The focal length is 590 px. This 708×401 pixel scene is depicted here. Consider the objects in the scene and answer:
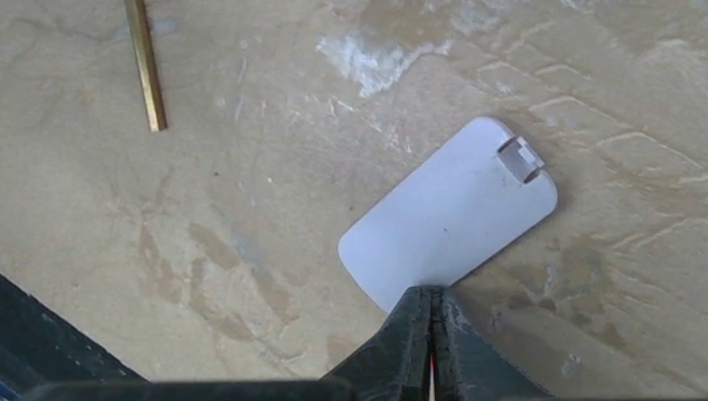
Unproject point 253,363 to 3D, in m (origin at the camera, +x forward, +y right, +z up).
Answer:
(0.191, -0.031, -0.052)

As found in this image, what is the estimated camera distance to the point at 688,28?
0.107 meters

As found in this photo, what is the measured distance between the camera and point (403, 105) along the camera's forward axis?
14.2 centimetres

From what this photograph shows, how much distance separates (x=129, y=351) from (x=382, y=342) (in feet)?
0.477

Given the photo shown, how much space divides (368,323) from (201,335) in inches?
2.50

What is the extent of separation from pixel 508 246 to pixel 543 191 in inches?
0.70

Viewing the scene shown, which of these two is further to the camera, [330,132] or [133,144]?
[133,144]

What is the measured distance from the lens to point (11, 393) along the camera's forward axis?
26.5cm

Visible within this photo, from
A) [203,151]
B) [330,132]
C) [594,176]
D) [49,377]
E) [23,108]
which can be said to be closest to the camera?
[594,176]

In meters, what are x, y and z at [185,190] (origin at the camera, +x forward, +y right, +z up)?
(0.184, -0.050, 0.003)

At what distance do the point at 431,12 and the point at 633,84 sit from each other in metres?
0.048

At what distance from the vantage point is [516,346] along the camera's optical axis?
14.5cm

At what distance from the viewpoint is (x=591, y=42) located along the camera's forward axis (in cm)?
11.7

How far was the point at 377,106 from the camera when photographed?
0.145 metres

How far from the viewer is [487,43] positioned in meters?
0.128

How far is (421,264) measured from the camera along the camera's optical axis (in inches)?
5.80

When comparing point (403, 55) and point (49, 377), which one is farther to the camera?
point (49, 377)

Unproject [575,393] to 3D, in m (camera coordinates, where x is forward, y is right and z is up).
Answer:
(0.141, 0.056, -0.049)

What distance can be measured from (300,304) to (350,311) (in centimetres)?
1.7

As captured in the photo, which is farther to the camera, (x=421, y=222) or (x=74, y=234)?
(x=74, y=234)

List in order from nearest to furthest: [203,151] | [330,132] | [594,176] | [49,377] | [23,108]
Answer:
[594,176]
[330,132]
[203,151]
[23,108]
[49,377]

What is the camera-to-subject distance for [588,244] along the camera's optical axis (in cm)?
12.9

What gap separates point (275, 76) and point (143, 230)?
75 mm
